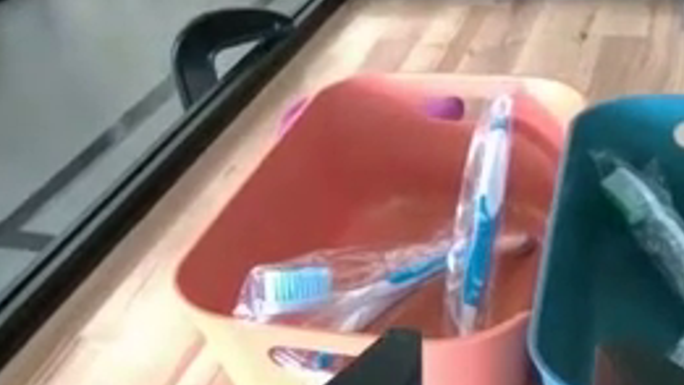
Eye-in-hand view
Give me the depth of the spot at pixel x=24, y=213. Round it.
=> approximately 2.53 metres
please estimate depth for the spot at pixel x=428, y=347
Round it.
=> approximately 0.29 metres
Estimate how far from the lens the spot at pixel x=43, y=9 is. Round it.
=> approximately 4.11 metres
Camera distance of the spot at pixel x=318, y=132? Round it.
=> approximately 0.46 metres
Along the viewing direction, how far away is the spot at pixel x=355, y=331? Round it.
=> approximately 0.35 metres
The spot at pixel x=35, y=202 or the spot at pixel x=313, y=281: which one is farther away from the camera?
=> the spot at pixel x=35, y=202
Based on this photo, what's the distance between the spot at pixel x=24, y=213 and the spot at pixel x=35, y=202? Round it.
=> approximately 0.06 metres
